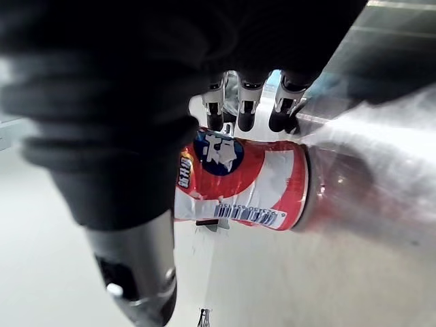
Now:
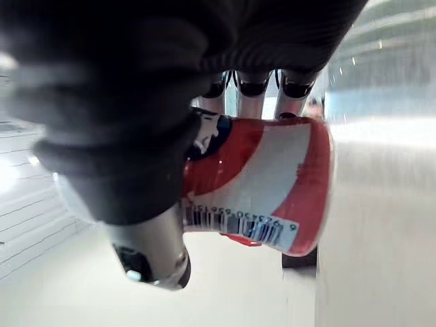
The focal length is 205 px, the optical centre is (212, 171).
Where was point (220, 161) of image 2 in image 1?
moved
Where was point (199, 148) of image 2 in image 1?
moved
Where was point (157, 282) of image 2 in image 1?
on the gripper
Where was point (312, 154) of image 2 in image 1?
moved
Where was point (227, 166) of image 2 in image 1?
moved
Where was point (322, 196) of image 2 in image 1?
moved
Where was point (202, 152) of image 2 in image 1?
moved
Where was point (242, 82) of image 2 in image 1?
on the gripper
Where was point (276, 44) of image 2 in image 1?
on the gripper
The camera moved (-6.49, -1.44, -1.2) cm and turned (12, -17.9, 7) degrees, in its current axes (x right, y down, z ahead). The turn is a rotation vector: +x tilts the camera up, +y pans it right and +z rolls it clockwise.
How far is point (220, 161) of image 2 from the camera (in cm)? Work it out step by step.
Match in image 1: it moved, so can't triangulate
Depth by eye ≈ 9.0 cm
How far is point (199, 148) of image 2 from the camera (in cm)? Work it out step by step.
Match in image 1: it moved, so can't triangulate
Depth by eye ≈ 9.2 cm
